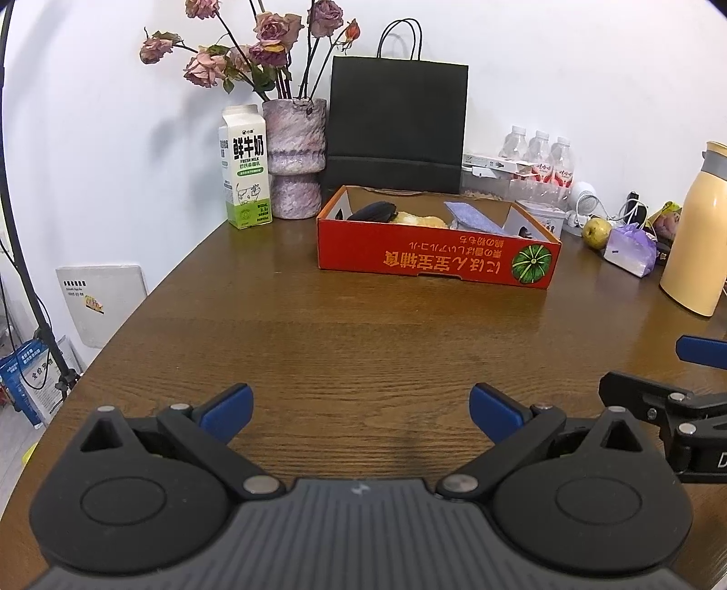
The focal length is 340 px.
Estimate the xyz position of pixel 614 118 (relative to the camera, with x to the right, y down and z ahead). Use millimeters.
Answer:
(644, -466, 586)

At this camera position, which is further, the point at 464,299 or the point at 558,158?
the point at 558,158

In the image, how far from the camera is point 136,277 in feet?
2.723

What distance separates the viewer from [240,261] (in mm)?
476

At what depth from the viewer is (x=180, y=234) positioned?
2.551ft

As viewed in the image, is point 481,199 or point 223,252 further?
point 481,199

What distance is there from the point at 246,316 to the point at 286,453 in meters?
0.182

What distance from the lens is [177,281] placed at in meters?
0.418

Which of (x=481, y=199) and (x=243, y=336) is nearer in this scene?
(x=243, y=336)

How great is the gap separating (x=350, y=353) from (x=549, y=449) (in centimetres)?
23.7

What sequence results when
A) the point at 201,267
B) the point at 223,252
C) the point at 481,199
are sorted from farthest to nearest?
the point at 481,199
the point at 223,252
the point at 201,267

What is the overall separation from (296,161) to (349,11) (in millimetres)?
372

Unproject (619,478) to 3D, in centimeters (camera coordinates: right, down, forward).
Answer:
(5.5, 3.8, 4.9)

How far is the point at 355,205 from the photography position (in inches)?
24.38

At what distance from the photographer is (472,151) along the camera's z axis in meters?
0.676

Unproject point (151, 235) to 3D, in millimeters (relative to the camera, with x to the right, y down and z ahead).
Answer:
(-567, -178, 777)

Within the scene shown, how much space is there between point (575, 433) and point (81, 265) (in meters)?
1.228

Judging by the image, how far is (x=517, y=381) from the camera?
0.273 m

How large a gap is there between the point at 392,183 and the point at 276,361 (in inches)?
17.35

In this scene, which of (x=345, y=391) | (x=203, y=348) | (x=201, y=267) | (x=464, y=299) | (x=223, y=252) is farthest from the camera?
(x=223, y=252)

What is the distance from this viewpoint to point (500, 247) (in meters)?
0.403

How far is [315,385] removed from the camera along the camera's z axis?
269 millimetres

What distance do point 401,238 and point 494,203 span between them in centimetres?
28.6
